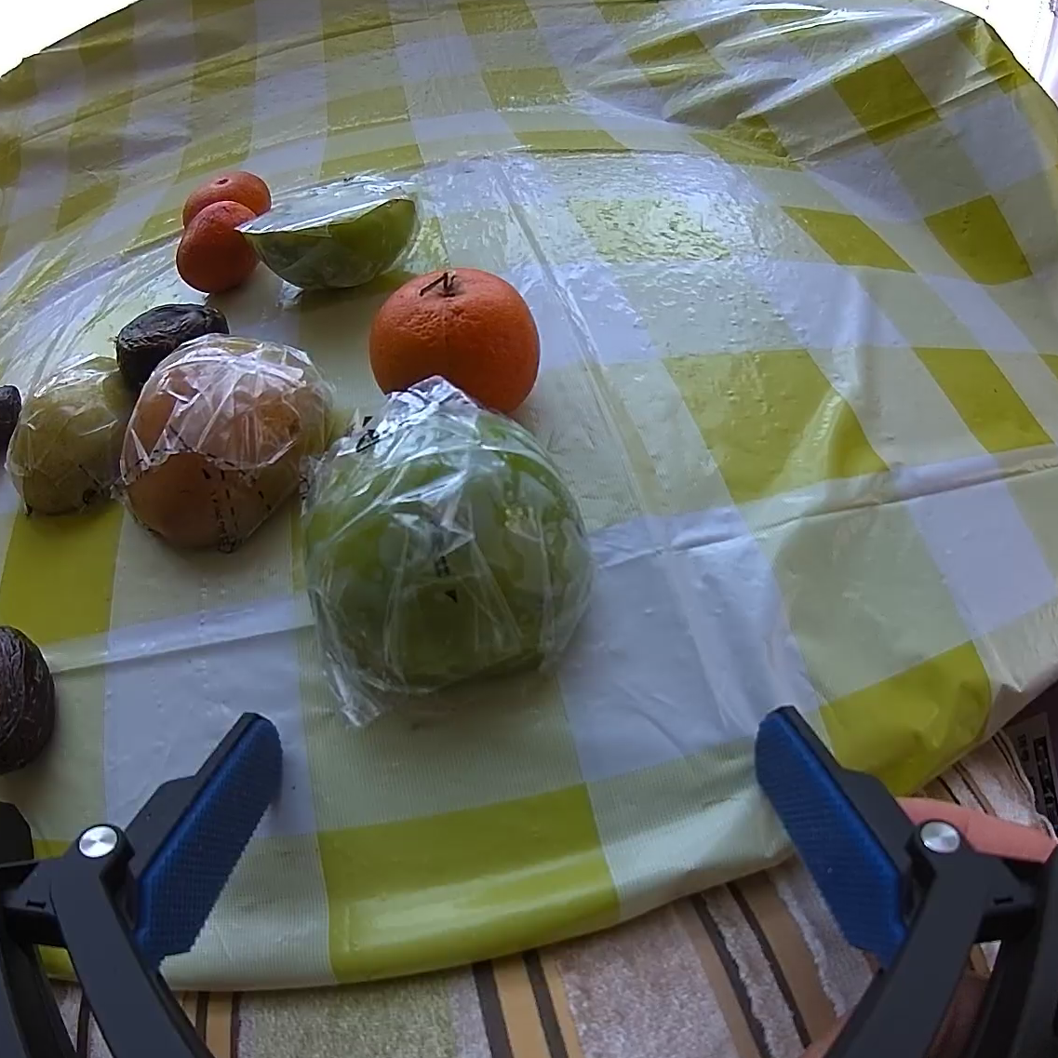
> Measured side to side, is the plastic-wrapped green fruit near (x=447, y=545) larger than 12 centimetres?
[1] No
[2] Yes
1
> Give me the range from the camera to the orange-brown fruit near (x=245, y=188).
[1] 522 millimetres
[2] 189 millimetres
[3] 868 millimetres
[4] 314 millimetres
2
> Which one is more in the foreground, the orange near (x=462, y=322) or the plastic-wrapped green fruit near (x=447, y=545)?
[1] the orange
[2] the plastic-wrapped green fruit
2
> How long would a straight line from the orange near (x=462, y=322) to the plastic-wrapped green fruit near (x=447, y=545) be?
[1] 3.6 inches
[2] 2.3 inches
2
